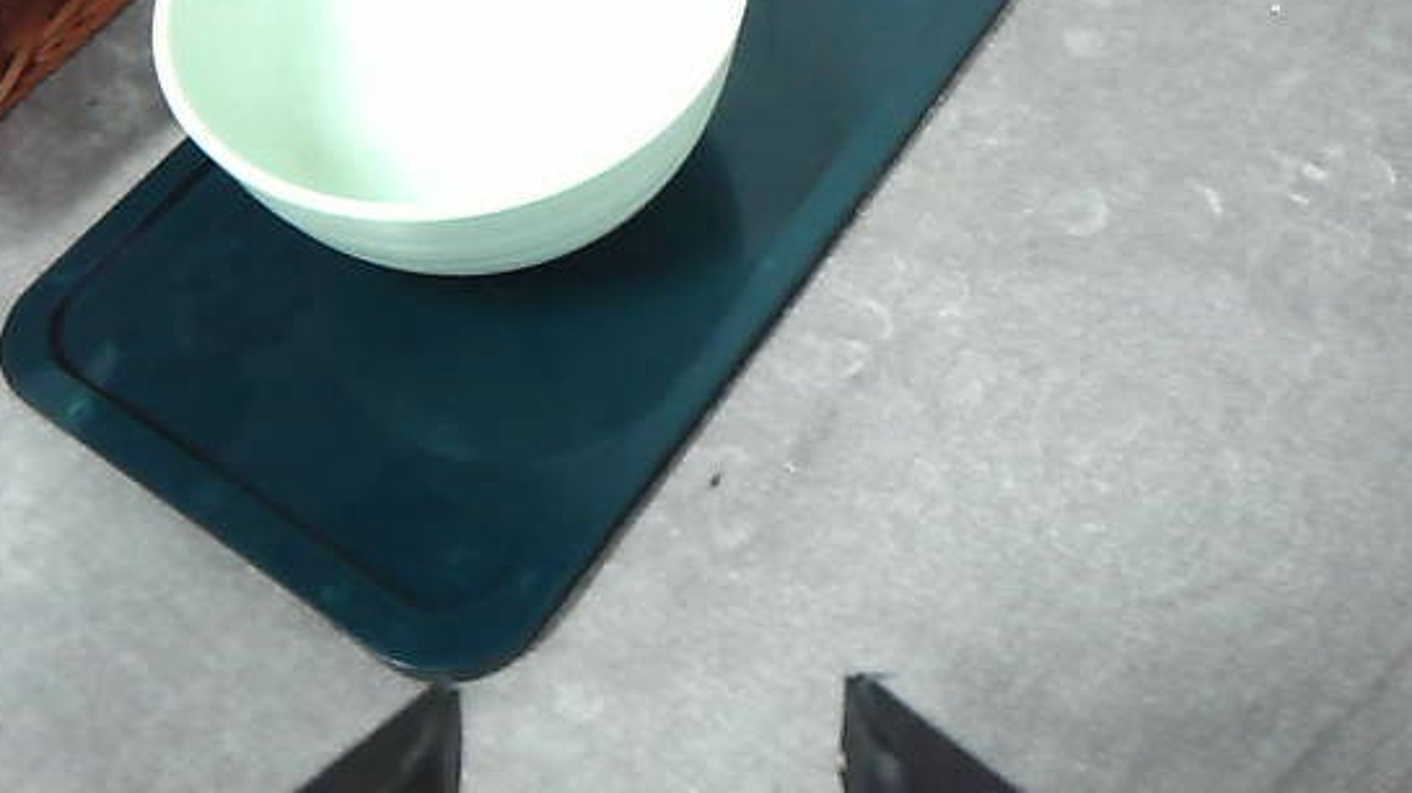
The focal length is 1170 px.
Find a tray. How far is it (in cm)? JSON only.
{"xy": [426, 452], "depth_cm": 27.5}
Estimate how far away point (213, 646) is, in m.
0.262
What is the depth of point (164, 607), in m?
0.266
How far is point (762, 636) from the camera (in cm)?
25.4
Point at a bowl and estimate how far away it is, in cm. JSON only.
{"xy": [449, 37], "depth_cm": 31.6}
